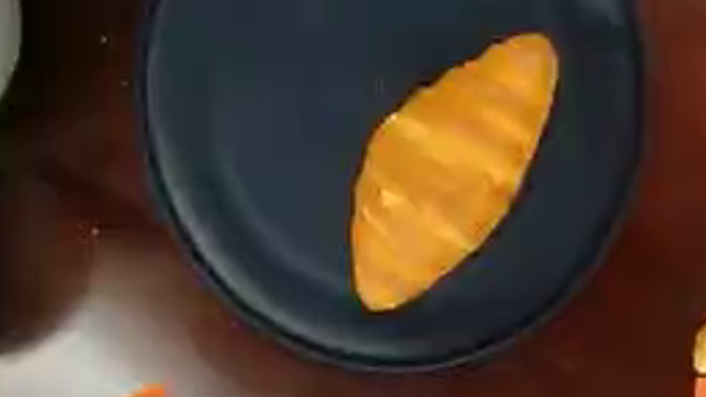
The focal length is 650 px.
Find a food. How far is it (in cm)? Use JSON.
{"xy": [444, 165], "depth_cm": 27.6}
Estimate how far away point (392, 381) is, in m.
0.353
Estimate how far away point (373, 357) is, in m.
0.338
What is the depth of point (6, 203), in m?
0.406
